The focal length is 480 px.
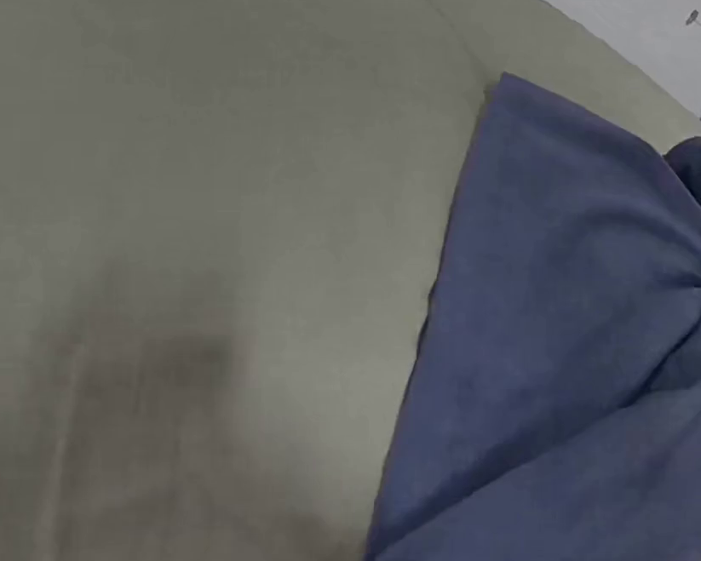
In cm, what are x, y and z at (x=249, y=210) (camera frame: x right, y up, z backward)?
(-3.4, 2.4, -16.3)

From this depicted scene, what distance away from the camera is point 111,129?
0.16m

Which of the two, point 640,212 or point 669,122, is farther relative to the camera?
point 669,122

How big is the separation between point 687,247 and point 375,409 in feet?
0.83

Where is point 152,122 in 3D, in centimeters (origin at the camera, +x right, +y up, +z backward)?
(-7.5, 6.4, -17.4)

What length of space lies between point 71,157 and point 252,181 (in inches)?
2.57

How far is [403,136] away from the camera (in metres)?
0.23

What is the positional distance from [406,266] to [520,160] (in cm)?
12.5

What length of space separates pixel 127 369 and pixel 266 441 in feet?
0.14

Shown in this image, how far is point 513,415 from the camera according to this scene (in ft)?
0.52

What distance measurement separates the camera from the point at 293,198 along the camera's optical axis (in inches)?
6.88

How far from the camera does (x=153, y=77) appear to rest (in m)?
0.19

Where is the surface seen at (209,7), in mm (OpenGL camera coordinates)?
(-80, 161, -248)

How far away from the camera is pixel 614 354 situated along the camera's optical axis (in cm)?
19.2

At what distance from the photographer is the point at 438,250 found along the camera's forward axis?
18.8 cm

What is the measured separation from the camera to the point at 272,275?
150 millimetres

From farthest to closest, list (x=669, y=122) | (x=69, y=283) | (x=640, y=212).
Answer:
(x=669, y=122) > (x=640, y=212) > (x=69, y=283)

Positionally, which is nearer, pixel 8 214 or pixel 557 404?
pixel 8 214

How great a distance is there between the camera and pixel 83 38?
19.6cm

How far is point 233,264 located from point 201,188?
0.112 feet

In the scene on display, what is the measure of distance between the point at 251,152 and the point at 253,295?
6.7 centimetres

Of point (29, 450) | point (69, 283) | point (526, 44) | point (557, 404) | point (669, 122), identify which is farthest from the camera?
point (669, 122)

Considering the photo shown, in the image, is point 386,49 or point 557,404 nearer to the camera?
point 557,404
